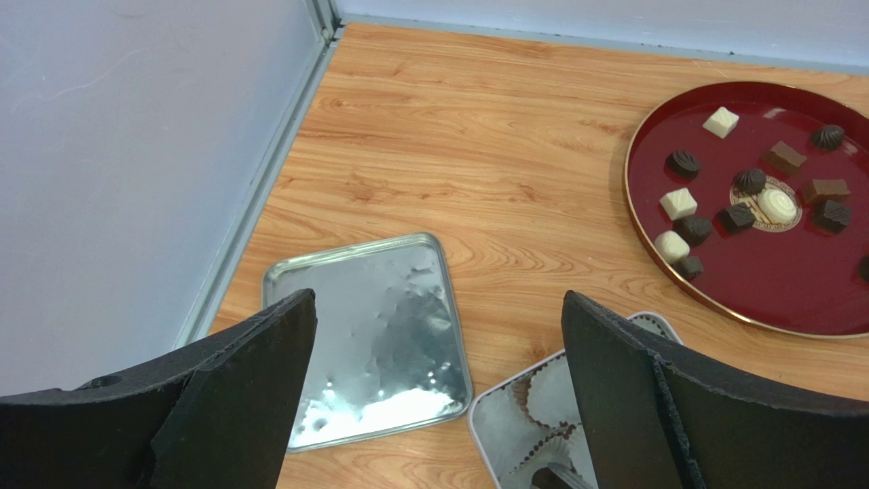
If only the right half of the picture were kept, would the part of the red plate near x=775, y=275 be cropped out?
no
If a perception system reported the flat silver lid's side relative to the gripper in the camera view with left and right swapped by a bug, which side would it report, left or right?
right
Counting everything to the gripper's left as seen by the camera, is the flat silver lid one of the things counted?
yes
